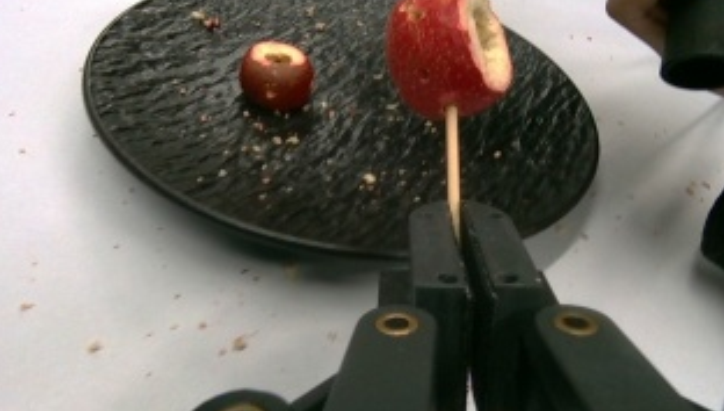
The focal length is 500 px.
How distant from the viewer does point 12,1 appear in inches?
10.24

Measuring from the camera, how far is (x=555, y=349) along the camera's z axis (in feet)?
0.206

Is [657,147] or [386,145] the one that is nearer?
[386,145]

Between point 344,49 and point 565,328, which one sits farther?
point 344,49

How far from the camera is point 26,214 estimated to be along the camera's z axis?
16.7cm

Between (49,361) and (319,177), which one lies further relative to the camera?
(319,177)

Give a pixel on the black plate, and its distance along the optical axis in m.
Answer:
[175, 182], 0.154 m

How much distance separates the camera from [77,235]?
163mm

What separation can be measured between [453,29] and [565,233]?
12.6cm

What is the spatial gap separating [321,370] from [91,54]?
0.477ft

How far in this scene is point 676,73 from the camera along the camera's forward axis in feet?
0.501

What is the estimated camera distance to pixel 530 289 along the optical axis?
0.074 meters

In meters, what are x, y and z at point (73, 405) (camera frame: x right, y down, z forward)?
(-0.070, 0.049, 0.126)

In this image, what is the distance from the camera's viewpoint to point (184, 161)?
167 mm

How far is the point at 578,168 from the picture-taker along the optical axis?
192 mm

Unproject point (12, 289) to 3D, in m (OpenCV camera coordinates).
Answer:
(-0.097, 0.023, 0.147)

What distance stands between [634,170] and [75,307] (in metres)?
0.235

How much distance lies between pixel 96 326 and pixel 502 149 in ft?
0.521
